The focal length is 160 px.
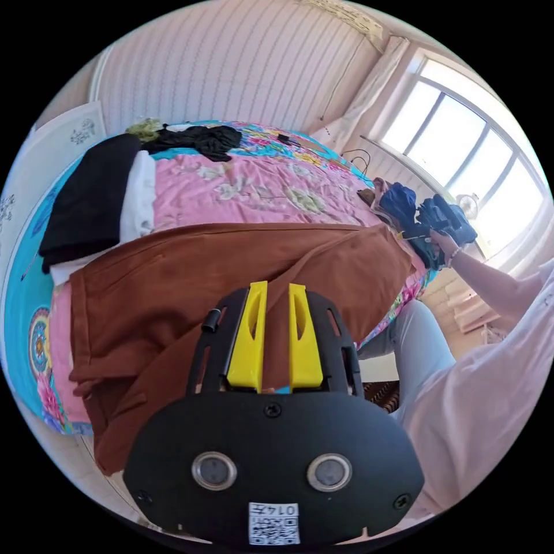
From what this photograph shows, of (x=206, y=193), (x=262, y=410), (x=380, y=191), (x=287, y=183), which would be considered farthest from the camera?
(x=380, y=191)

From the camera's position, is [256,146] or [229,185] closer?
[229,185]

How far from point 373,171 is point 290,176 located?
1.740 m

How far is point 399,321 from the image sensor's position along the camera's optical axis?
525 mm

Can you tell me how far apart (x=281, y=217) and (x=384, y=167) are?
2.005 m

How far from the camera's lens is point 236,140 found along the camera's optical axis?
2.485ft

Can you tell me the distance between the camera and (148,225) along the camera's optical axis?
0.943 ft

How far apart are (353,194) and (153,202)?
939 millimetres

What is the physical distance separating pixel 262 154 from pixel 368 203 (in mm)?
671

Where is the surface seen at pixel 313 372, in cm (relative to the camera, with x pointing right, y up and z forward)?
(1.5, -3.9, 6.4)

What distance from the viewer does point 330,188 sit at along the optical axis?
0.701 metres

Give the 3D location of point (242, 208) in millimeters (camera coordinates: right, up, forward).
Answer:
(-110, 224, 449)

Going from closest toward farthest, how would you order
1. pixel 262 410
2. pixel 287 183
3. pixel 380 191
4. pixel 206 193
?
pixel 262 410
pixel 206 193
pixel 287 183
pixel 380 191

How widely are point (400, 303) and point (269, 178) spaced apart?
2.340 ft

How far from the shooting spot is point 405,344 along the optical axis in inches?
17.21

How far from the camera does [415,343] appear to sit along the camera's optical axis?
400 millimetres

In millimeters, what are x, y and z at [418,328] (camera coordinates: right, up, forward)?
(494, -161, 432)

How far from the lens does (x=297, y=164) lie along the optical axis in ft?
2.438

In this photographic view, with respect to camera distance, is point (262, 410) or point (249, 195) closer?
point (262, 410)

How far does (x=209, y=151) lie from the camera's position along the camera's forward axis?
59.1 centimetres

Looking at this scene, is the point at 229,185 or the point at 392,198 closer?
the point at 229,185

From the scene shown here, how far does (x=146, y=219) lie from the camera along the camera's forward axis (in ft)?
0.911

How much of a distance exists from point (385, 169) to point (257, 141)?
5.264 feet
